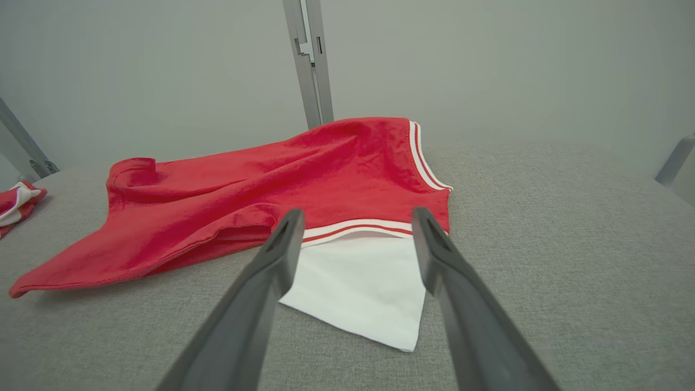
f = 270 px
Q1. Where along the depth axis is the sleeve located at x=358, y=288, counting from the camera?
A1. 22.0 centimeters

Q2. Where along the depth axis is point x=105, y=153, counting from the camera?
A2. 85.8 centimeters

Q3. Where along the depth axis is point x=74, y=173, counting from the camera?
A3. 47.7 centimeters

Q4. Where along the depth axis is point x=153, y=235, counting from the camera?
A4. 25.7 centimeters

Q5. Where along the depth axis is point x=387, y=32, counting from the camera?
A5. 59.7 centimeters

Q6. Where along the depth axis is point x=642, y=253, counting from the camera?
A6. 23.4 centimeters

